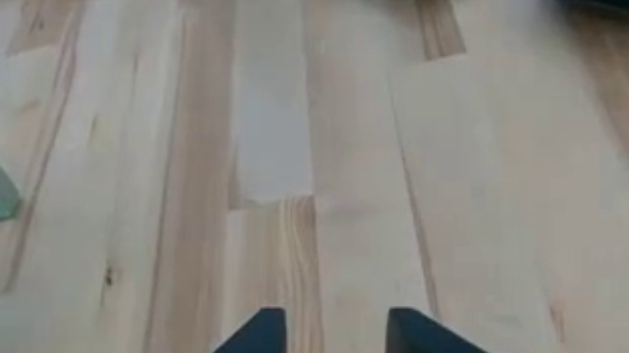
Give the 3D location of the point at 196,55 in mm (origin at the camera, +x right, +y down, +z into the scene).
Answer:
(-74, -75, 412)

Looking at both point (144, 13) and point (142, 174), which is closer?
point (142, 174)

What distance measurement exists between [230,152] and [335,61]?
83 millimetres

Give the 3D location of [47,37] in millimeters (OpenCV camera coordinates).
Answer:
(-193, -100, 470)

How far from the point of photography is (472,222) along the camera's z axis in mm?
283

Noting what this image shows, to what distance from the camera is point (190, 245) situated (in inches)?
12.18

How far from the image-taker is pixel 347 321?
0.263 m

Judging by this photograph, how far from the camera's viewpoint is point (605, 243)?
0.263m

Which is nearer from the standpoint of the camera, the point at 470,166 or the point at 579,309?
the point at 579,309

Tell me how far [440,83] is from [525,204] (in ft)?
0.294

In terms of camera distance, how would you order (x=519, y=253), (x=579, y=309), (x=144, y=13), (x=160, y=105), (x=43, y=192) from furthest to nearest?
(x=144, y=13) > (x=160, y=105) > (x=43, y=192) > (x=519, y=253) > (x=579, y=309)

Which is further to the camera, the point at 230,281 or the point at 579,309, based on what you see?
the point at 230,281

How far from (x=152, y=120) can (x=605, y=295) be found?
255 mm

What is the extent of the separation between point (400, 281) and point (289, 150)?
100mm

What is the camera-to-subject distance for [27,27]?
48.9 centimetres

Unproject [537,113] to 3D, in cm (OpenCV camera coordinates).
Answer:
(10.5, -2.9, 31.8)

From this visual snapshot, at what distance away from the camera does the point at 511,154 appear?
30.4 centimetres

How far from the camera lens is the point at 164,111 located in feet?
1.253

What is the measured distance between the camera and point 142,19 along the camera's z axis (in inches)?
18.01

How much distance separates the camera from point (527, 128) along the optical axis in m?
0.313

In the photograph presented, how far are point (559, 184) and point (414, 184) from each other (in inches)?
2.44

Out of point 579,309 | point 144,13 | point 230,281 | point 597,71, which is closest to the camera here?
point 579,309

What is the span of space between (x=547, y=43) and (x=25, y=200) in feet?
0.963
